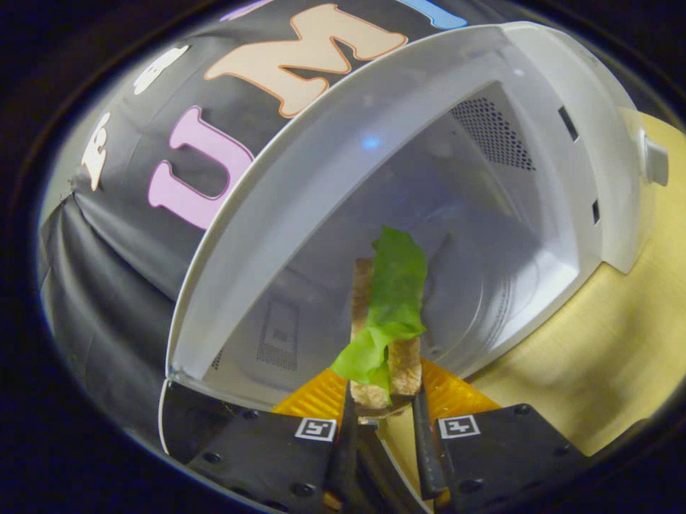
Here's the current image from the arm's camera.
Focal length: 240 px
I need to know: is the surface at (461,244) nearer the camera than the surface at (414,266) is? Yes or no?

no

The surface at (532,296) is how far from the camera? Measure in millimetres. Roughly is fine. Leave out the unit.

143

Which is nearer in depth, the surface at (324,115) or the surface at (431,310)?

surface at (324,115)

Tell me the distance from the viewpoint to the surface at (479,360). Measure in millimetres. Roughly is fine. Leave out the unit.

155

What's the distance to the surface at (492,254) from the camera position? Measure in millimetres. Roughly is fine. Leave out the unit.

196

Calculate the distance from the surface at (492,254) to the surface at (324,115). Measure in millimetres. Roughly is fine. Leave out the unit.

215

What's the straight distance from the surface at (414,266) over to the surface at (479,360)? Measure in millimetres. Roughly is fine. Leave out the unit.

135

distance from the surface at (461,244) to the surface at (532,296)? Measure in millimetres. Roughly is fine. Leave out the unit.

110

